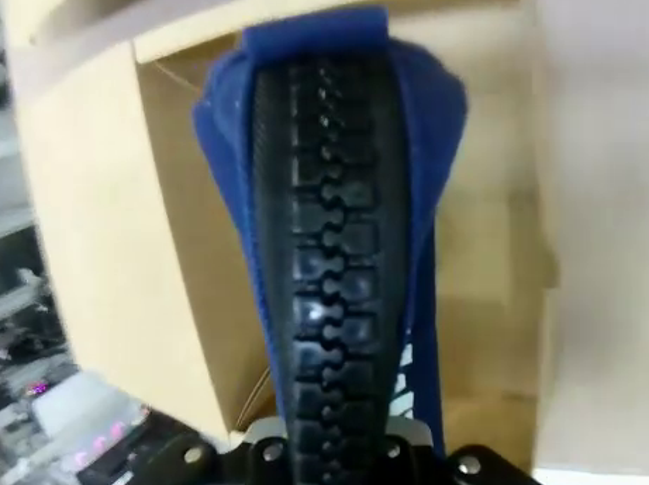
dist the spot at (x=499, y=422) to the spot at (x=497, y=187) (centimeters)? 13.5 centimeters
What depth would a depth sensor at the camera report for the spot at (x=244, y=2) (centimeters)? 19.2 centimeters
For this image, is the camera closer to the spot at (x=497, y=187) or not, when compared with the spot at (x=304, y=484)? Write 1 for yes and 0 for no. 0
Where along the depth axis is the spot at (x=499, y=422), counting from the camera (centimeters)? 26.9 centimeters
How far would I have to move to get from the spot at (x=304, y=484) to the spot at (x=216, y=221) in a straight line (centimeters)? 20.6 centimeters
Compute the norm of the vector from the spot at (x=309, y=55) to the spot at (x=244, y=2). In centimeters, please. 12.7 centimeters
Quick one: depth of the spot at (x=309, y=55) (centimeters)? 8.8 centimeters
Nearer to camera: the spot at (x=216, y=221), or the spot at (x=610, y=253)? the spot at (x=610, y=253)
